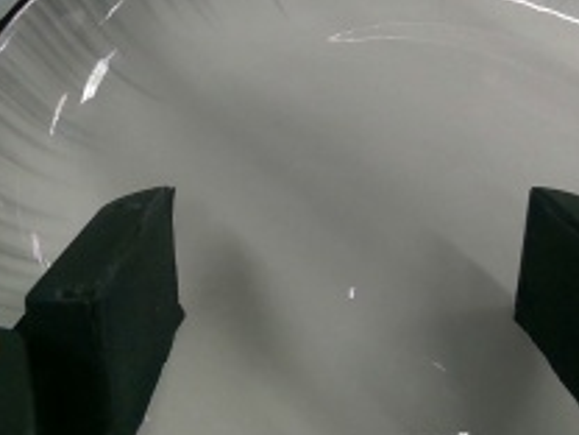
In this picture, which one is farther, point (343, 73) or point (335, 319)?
point (343, 73)

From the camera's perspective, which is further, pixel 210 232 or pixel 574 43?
pixel 574 43

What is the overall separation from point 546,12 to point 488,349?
97 millimetres

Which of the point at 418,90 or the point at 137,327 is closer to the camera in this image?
the point at 137,327

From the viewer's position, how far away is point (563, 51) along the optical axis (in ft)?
0.493

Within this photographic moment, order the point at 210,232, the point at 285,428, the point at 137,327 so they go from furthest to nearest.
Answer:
the point at 210,232, the point at 285,428, the point at 137,327

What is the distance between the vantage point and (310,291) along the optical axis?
11.7 centimetres

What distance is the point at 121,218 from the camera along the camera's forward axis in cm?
8.0

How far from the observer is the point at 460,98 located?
0.146 meters

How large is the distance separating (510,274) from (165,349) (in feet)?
0.221

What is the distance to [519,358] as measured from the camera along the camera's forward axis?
10.5 centimetres

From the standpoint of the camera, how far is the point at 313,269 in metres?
0.120

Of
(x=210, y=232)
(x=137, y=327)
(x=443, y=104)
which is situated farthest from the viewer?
(x=443, y=104)

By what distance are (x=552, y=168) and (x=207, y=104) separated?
7.9 centimetres

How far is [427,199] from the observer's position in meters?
0.129

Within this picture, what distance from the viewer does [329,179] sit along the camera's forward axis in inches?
5.21

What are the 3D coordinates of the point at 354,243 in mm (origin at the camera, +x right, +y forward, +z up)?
(13, 123, -5)

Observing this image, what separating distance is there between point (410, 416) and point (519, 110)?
79 millimetres

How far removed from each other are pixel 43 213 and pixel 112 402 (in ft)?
0.182

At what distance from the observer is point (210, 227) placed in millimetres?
124

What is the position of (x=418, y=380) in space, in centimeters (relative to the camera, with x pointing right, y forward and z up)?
(2.2, 10.5, -2.8)

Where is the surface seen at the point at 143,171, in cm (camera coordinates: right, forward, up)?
(-3.1, 12.9, 1.0)
